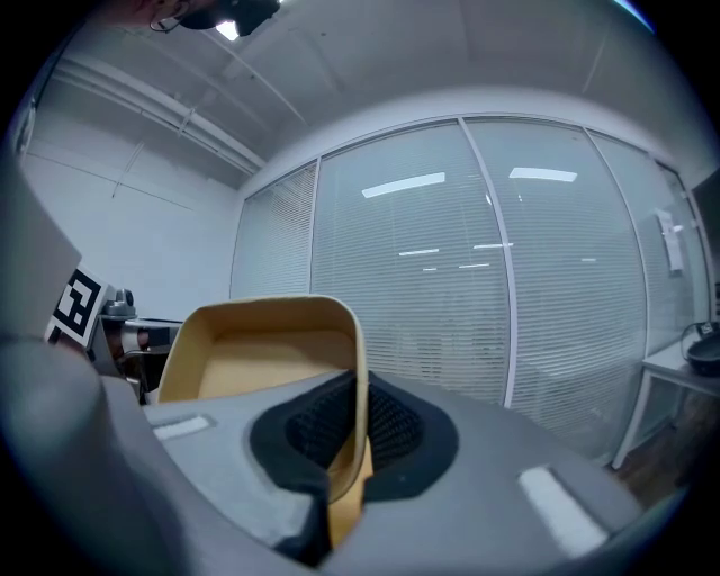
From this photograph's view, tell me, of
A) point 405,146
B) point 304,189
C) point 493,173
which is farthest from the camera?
point 304,189

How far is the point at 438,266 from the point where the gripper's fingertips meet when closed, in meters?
0.77

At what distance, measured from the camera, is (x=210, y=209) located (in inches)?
56.40

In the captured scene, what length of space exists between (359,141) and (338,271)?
100.5cm

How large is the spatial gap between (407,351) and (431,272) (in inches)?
15.57

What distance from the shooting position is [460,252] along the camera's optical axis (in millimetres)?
727

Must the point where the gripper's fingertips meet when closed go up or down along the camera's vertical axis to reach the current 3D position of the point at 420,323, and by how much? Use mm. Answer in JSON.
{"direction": "down", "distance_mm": 126}

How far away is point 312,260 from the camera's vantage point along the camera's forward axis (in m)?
1.06

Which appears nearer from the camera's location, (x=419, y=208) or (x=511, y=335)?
(x=511, y=335)

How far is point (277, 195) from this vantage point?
133.7 centimetres

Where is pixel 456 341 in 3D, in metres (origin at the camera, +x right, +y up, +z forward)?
(0.429, -0.253, 0.691)

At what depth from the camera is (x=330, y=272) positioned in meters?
1.01

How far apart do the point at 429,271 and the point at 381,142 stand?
0.99 metres

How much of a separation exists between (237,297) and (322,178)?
128.4cm

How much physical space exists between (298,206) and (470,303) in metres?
1.30

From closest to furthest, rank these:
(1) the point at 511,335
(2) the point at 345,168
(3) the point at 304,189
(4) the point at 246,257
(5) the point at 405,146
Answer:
1. (1) the point at 511,335
2. (5) the point at 405,146
3. (2) the point at 345,168
4. (3) the point at 304,189
5. (4) the point at 246,257

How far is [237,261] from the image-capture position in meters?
1.46

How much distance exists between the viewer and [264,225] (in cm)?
133.9

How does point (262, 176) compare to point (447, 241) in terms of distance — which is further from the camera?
point (262, 176)

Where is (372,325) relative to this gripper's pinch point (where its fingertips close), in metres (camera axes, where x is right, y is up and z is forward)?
(0.066, -0.154, 0.754)

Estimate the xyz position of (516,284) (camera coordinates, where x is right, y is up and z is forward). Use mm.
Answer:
(693, 7, 601)

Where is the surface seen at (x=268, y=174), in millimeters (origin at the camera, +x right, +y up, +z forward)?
(-974, 1159, 1461)

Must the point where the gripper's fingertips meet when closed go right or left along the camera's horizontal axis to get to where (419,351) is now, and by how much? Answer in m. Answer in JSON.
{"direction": "right", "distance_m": 0.279}

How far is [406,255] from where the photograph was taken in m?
0.83

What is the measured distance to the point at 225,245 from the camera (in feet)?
5.17

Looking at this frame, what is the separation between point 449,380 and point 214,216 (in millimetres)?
2512
